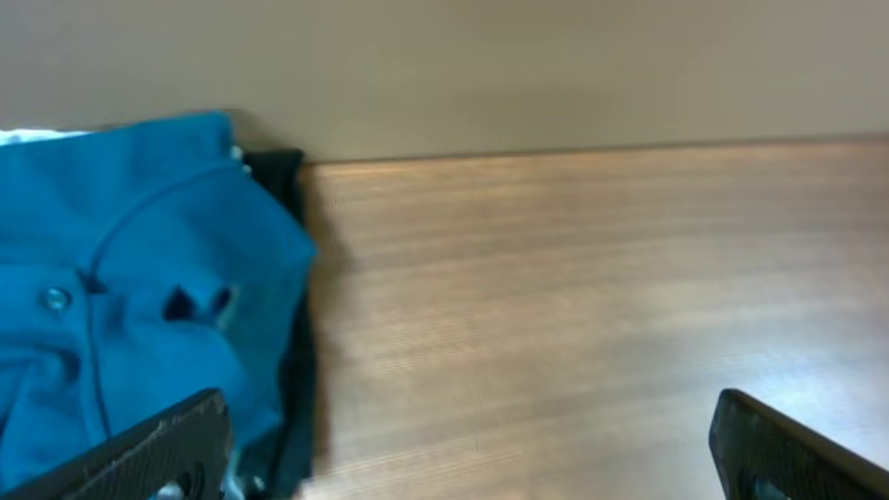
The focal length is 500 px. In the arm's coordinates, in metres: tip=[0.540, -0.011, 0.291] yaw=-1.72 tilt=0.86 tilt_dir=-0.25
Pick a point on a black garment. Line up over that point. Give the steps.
Black garment: pixel (276, 459)
Spot straight below the gripper: (426, 438)
Error right in the image ≈ -0.098 m
Error up in the image ≈ -0.015 m
Image right, in the arm's axes = (cos(yaw), sin(yaw)) = (cos(-1.72), sin(-1.72)) = (-0.149, -0.989)
Image up, in the arm's axes = (-sin(yaw), cos(yaw)) = (0.989, -0.149)
Move = error right * image right + error up * image up = -0.098 * (-0.149, -0.989) + (-0.015) * (0.989, -0.149) = (0.000, 0.099) m
Target = tip + move = (0.540, -0.011) + (0.000, 0.099) = (0.540, 0.088) m
Length of the move = sqrt(0.000^2 + 0.099^2) = 0.099 m
Already lined up (within 0.02 m)? 0.099 >= 0.02, so no
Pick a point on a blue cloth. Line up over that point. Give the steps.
Blue cloth: pixel (149, 254)
Spot straight below the gripper: (426, 438)
Error right in the image ≈ -0.158 m
Error up in the image ≈ 0.089 m
Image right, in the arm's axes = (cos(yaw), sin(yaw)) = (cos(-1.72), sin(-1.72)) = (-0.149, -0.989)
Image up, in the arm's axes = (-sin(yaw), cos(yaw)) = (0.989, -0.149)
Move = error right * image right + error up * image up = -0.158 * (-0.149, -0.989) + 0.089 * (0.989, -0.149) = (0.112, 0.143) m
Target = tip + move = (0.540, -0.011) + (0.112, 0.143) = (0.652, 0.132) m
Length of the move = sqrt(0.112^2 + 0.143^2) = 0.182 m
Already lined up (within 0.02 m)? 0.182 >= 0.02, so no
